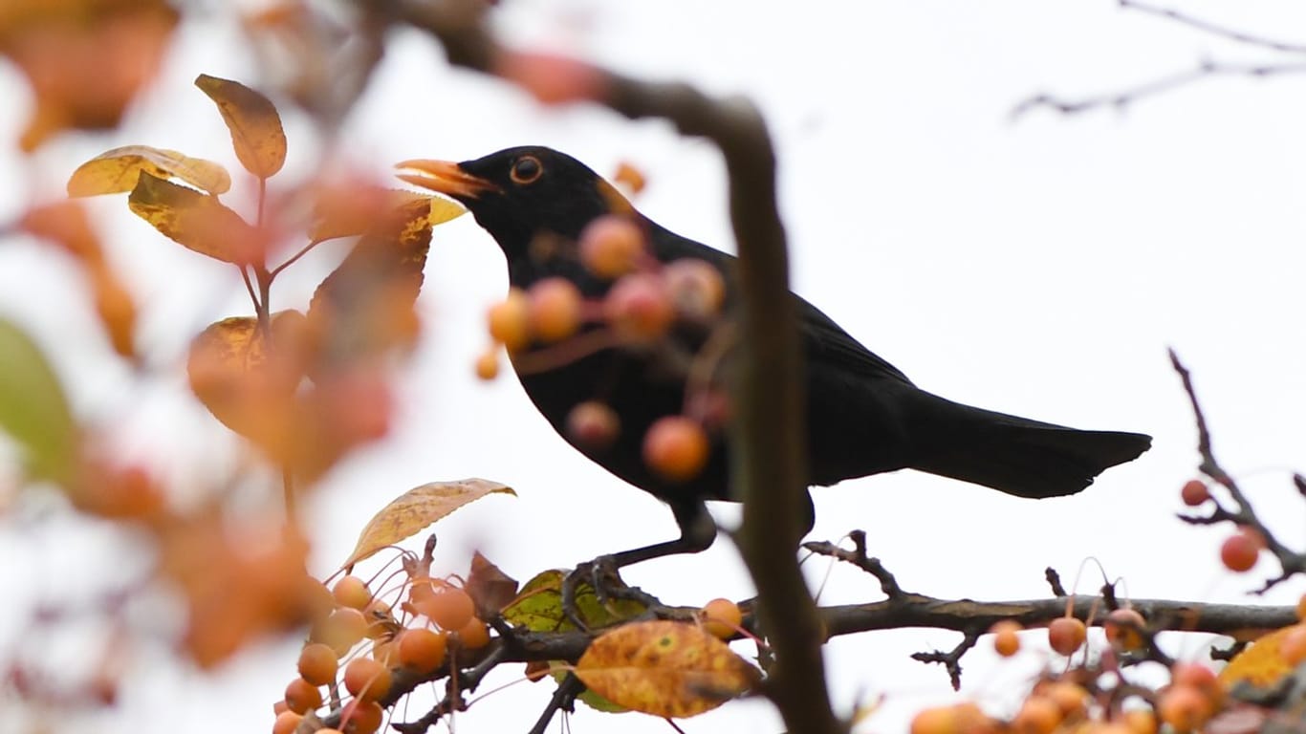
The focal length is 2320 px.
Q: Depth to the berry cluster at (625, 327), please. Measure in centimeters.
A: 60.3 cm
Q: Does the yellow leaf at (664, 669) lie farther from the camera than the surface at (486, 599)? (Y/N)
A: N
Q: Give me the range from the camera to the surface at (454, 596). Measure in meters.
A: 0.820 m
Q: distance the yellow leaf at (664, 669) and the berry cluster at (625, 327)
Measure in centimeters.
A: 15.2 cm
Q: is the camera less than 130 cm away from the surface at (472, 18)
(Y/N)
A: Y
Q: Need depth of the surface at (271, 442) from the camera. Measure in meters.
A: 0.572 m
